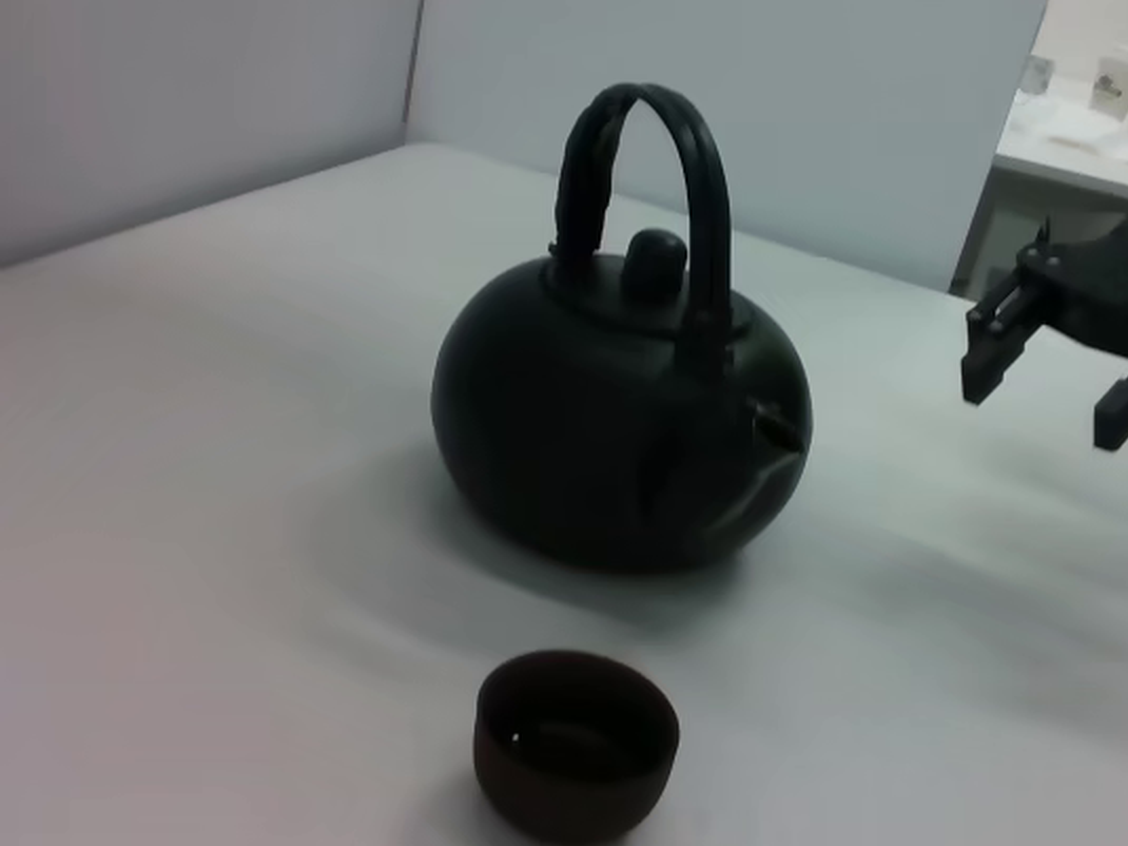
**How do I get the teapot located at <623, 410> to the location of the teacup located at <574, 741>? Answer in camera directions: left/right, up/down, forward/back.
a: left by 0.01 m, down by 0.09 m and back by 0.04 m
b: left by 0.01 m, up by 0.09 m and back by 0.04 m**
a

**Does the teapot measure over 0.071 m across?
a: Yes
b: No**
a

